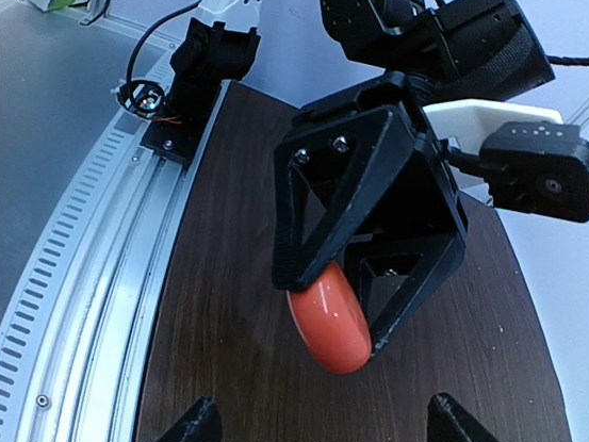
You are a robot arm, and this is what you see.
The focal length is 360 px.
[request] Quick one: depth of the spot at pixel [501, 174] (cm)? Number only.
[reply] 12.7
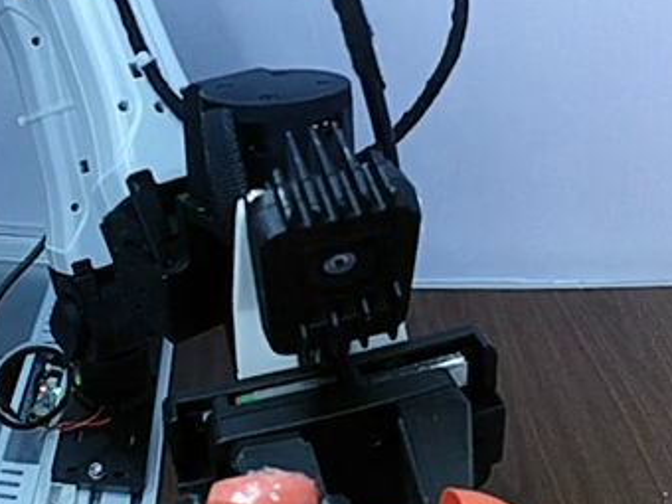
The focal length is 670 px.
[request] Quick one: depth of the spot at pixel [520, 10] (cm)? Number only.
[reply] 59.3
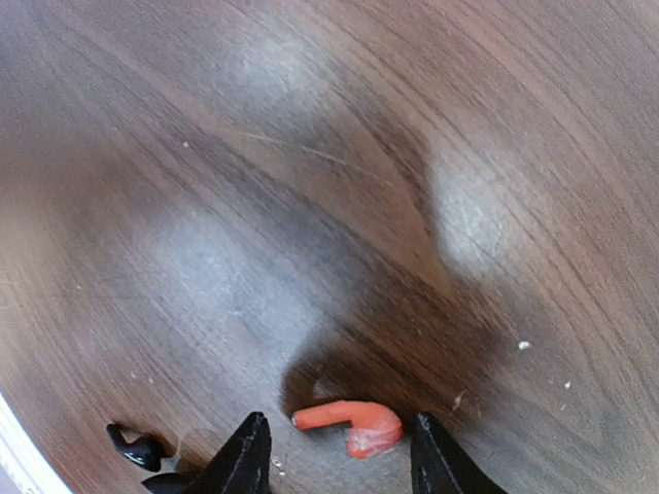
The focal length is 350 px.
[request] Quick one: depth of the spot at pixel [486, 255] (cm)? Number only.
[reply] 8.5
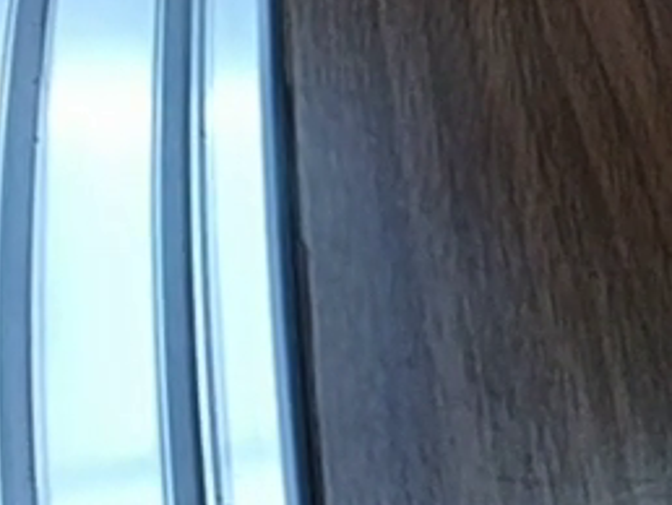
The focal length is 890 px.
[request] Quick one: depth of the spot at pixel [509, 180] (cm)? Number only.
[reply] 12.7
